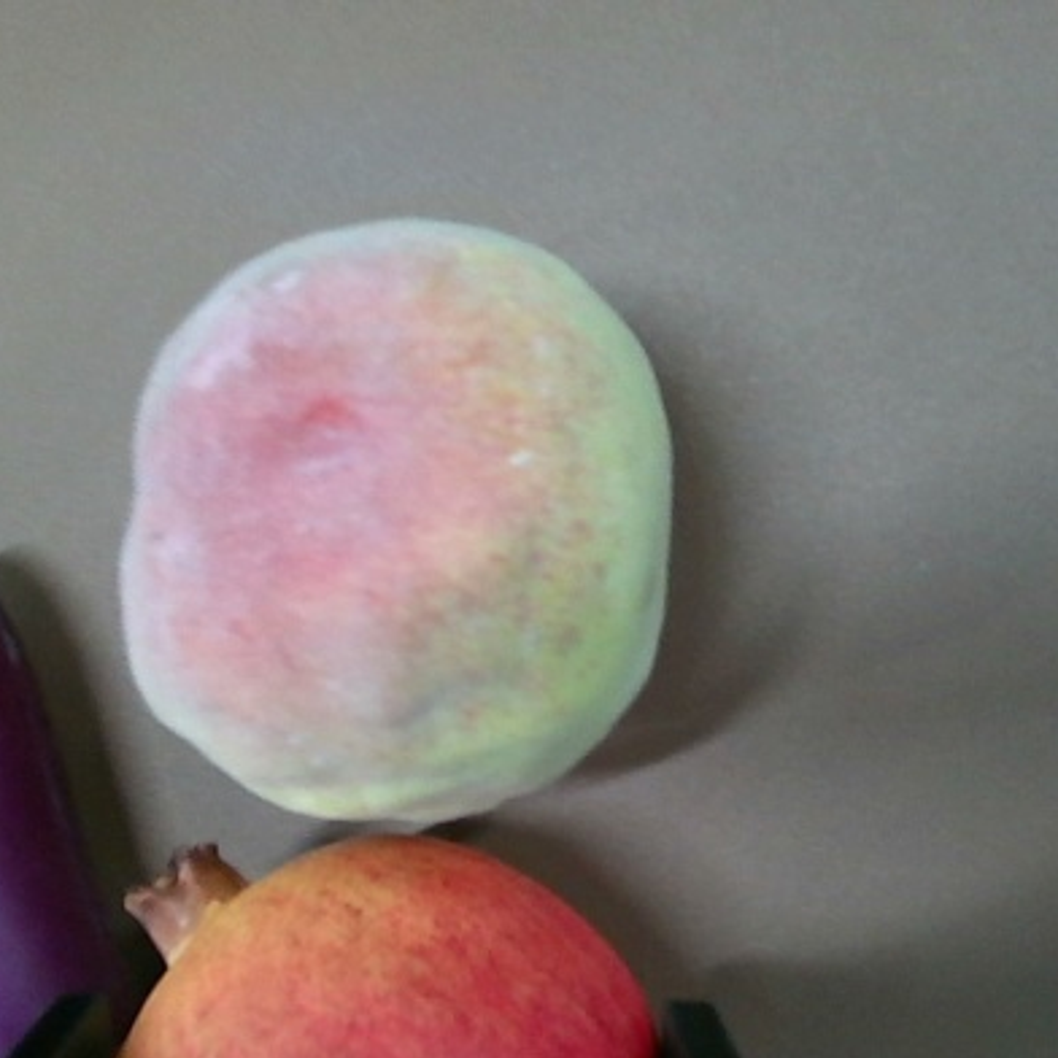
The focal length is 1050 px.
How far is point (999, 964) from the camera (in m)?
0.155
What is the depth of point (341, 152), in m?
0.181
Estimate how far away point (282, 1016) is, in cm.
12.6
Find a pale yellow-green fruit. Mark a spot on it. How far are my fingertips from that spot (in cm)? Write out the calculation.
Where the fingertips would meet: at (394, 1032), depth: about 16.4 cm
Pale yellow-green fruit: at (392, 554), depth: about 11.8 cm
Forward = object depth - fingertip depth = 11.8 - 16.4 = -4.6 cm
Right of the fingertips: about 0.3 cm
Down from the fingertips: about -7.1 cm
Total distance = sqrt(forward^2 + right^2 + down^2) = sqrt((-4.6)^2 + 0.3^2 + (-7.1)^2) = 8.5 cm
